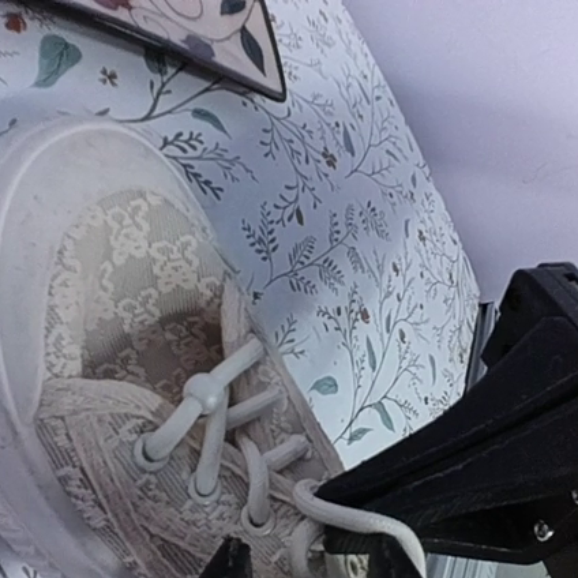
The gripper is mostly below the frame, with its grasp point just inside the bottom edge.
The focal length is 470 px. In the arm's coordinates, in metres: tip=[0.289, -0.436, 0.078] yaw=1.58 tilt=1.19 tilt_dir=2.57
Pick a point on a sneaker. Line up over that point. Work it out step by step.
Sneaker: pixel (124, 423)
Where the gripper would land: (266, 553)
Error right in the picture ≈ -0.035 m
Error up in the picture ≈ 0.026 m
Picture right, in the arm's axes = (cos(yaw), sin(yaw)) = (cos(1.58), sin(1.58)) = (-0.009, 1.000)
Picture up, in the arm's axes = (-sin(yaw), cos(yaw)) = (-1.000, -0.009)
Move = error right × picture right + error up × picture up = -0.035 × (-0.009, 1.000) + 0.026 × (-1.000, -0.009) = (-0.026, -0.035) m
New position = tip + move = (0.289, -0.436) + (-0.026, -0.035) = (0.263, -0.471) m
Distance to move = √((-0.026)² + (-0.035)²) = 0.044 m
Lined up already (within 0.02 m)? 0.044 ≥ 0.02, so no
